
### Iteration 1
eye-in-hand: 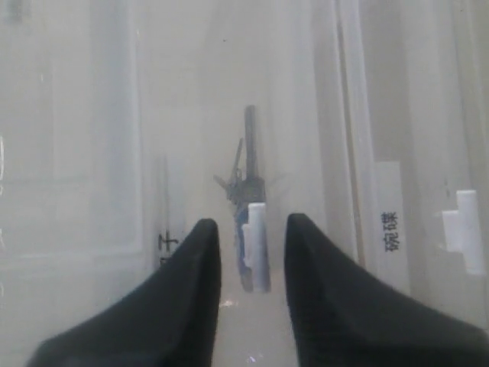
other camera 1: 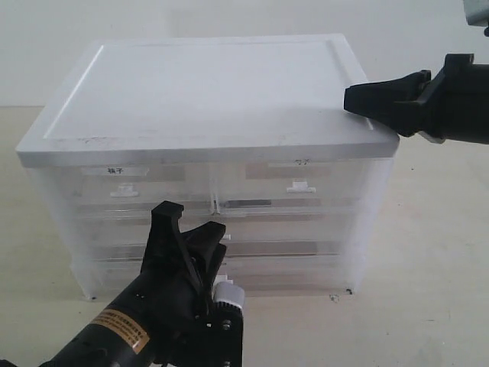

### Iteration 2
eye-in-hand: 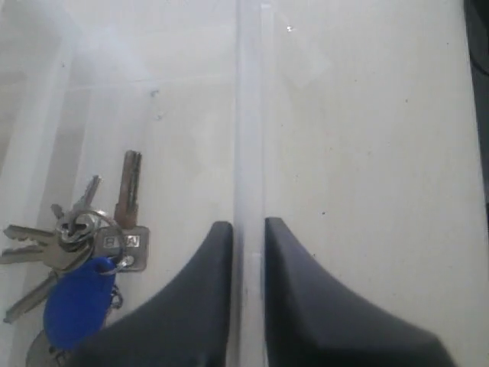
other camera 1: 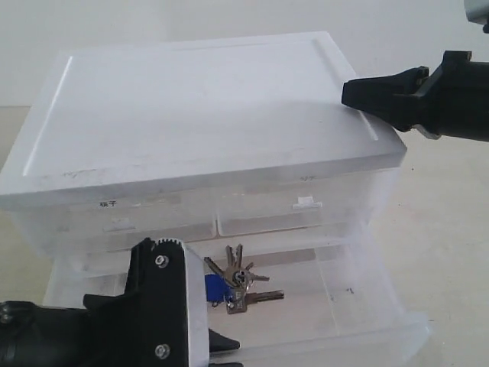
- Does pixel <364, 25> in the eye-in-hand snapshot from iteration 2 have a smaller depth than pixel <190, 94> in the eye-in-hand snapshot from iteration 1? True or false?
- false
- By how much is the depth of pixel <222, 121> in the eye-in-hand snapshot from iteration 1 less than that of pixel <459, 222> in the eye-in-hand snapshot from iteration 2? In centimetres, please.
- 4.7 cm
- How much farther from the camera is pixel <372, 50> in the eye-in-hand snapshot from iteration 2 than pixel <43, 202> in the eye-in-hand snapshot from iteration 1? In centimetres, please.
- 12.5 cm
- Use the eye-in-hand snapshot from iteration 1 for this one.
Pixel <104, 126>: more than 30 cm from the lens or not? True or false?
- false
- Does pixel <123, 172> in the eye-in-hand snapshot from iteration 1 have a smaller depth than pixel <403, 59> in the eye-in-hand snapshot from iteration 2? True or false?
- true
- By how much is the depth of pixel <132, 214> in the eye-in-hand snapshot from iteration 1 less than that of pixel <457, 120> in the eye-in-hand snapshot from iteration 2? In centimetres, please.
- 8.3 cm
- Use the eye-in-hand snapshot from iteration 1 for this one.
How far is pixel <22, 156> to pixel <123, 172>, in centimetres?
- around 3.8 cm
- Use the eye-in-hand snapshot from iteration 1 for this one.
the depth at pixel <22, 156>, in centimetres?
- around 14.9 cm
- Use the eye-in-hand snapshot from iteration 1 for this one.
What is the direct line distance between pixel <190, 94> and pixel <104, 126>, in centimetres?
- around 3.9 cm
